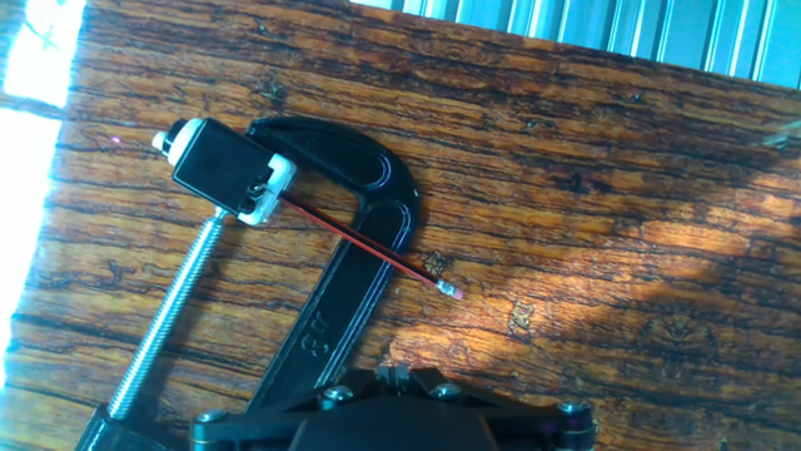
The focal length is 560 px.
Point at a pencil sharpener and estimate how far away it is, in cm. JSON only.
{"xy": [238, 174], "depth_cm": 33.1}
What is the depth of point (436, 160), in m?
0.422
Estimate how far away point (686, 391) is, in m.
0.438
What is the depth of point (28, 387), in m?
0.408
